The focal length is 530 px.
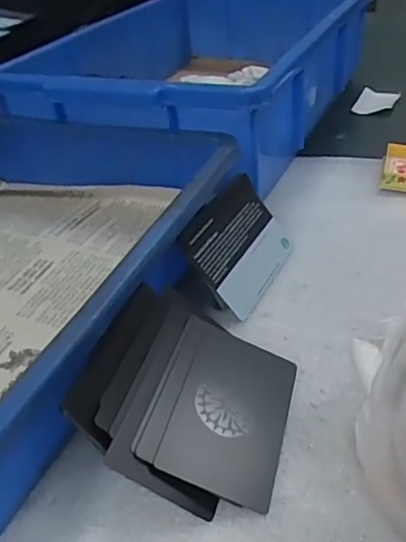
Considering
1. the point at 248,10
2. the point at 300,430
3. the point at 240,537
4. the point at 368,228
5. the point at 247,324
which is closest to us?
the point at 240,537

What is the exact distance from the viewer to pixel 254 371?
0.275 m

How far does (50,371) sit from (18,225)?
220 millimetres

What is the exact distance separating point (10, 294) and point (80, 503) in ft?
0.520

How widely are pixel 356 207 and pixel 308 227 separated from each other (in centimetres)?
4.6

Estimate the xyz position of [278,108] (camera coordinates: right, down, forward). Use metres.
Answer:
(0.059, -0.126, 0.413)

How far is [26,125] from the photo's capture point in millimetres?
426

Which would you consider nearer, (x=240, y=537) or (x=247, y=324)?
(x=240, y=537)

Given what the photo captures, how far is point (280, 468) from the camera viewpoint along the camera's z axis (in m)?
0.239

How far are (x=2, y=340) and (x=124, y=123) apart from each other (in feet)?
0.584

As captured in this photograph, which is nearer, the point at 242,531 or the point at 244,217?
the point at 242,531

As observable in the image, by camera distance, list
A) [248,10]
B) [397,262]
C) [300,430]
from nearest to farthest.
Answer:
[300,430] < [397,262] < [248,10]

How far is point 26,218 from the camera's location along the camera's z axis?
16.41 inches

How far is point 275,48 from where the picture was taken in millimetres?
678

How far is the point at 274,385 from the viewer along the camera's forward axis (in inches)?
10.68

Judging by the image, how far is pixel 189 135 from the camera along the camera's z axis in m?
0.375

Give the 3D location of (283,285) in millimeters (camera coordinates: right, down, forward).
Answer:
(52, 9, 339)

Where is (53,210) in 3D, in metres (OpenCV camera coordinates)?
(-0.119, -0.048, 0.425)

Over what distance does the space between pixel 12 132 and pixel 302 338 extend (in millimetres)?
291

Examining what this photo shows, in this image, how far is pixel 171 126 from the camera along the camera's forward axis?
0.378 m

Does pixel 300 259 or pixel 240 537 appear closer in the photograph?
pixel 240 537

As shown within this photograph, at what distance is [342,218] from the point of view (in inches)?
15.56

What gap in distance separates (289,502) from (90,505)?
8.8cm
